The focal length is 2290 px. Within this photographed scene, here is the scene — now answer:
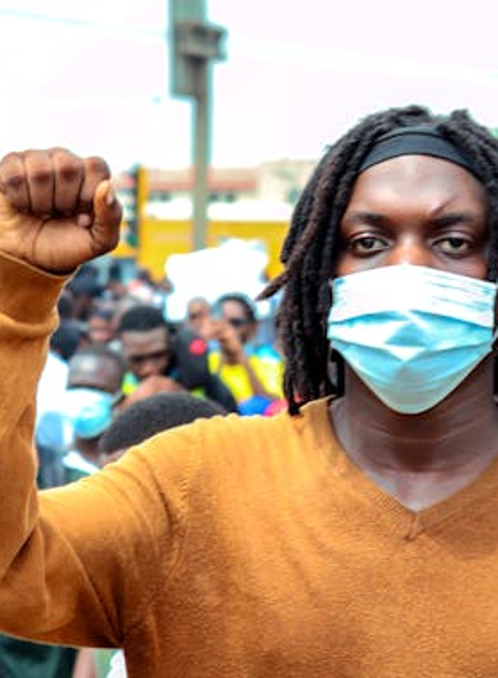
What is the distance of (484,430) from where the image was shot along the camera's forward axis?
3011 millimetres

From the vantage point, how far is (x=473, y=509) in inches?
113

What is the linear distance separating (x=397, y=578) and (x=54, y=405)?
21.6 ft

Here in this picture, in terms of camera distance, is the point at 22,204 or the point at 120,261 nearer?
the point at 22,204

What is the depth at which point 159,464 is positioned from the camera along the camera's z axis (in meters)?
2.89

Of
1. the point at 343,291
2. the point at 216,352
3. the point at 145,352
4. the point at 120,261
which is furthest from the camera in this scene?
the point at 120,261

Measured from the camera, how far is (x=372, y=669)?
2748 millimetres

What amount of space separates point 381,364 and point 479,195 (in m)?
0.30

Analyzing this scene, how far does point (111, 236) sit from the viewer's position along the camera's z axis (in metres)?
2.52

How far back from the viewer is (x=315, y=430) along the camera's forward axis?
3.00 m

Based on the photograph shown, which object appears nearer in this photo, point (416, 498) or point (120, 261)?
point (416, 498)

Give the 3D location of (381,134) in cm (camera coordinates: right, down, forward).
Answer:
(18, -28, 314)

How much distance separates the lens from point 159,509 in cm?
285

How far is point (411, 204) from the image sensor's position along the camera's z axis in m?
2.98

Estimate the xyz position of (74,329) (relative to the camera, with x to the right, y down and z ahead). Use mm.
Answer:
(-1112, -61, 14655)

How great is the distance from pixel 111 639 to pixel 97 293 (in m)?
25.1

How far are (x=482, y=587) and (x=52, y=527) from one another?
21.0 inches

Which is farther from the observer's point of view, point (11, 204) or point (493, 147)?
point (493, 147)

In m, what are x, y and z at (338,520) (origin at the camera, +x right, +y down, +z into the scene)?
(0.11, 0.23, 2.86)

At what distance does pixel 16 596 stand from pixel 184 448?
40cm

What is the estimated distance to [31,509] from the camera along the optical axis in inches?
102

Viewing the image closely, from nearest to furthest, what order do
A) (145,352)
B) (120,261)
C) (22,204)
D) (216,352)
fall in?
1. (22,204)
2. (145,352)
3. (216,352)
4. (120,261)

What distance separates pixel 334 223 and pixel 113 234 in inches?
23.1
